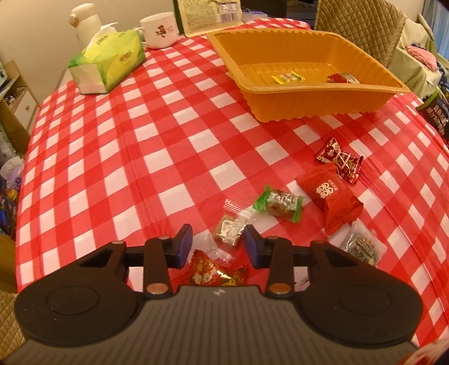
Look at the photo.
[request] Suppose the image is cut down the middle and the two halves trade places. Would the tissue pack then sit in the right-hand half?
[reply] Yes.
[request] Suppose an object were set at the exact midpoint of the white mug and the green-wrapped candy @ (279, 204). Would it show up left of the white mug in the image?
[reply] No.
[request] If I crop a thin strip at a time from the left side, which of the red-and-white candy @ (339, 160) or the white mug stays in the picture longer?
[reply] The red-and-white candy.
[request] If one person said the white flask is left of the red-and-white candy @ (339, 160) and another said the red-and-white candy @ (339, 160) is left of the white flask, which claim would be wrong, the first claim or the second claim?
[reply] The second claim.
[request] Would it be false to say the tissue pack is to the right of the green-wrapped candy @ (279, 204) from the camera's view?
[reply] Yes.
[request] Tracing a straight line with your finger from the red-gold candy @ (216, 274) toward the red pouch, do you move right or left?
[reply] Right.
